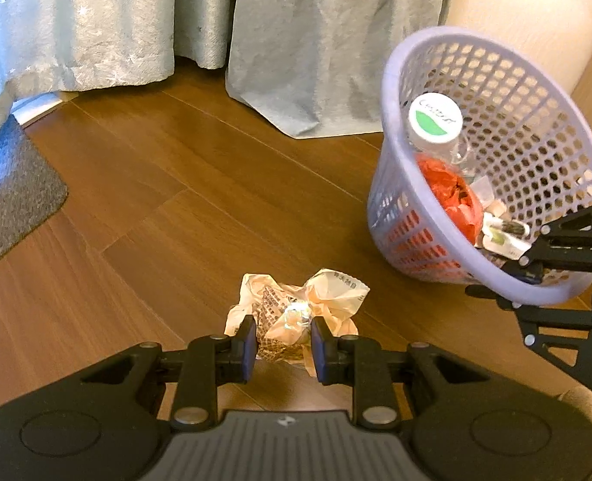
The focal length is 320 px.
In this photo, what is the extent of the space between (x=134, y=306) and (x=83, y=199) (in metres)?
0.178

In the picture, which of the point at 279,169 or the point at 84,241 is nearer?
the point at 84,241

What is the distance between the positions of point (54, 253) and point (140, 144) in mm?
205

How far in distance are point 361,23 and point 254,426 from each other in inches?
19.60

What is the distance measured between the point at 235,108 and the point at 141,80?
0.631 ft

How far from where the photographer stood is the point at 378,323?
12.36 inches

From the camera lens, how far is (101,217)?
1.108 ft

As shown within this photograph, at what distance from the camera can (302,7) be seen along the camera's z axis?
1.252ft

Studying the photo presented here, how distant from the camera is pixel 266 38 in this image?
44.2 centimetres

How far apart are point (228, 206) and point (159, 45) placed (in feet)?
1.192

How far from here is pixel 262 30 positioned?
43.5 cm

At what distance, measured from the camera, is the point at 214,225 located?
351 millimetres

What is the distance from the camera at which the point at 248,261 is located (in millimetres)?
328

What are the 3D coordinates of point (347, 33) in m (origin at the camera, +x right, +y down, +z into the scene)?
(0.077, -0.305, 0.398)

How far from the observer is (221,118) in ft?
1.598

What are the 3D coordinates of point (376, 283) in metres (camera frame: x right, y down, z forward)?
(0.088, 0.046, 0.342)

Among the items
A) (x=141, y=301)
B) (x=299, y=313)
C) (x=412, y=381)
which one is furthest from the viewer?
(x=141, y=301)

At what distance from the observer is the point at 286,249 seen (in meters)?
0.346

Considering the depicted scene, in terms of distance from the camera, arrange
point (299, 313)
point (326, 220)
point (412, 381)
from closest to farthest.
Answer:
point (412, 381) → point (299, 313) → point (326, 220)

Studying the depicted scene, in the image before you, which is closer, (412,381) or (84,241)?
(412,381)

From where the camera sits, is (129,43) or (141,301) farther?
(129,43)

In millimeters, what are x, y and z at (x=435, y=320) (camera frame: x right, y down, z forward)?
(153, 87, 323)

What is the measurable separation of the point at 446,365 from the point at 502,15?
746 millimetres
